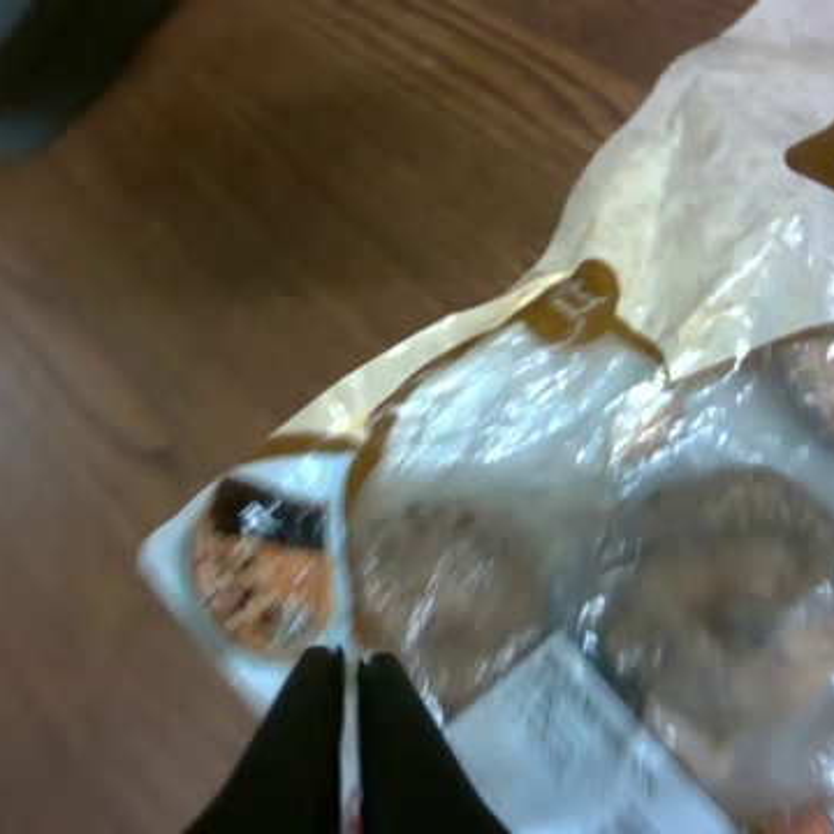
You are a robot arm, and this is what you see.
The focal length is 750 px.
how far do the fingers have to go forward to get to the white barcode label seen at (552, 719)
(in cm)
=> 3.3
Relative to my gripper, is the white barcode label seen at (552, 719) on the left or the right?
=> right
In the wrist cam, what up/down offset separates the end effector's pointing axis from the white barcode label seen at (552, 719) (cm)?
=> down by 4.0
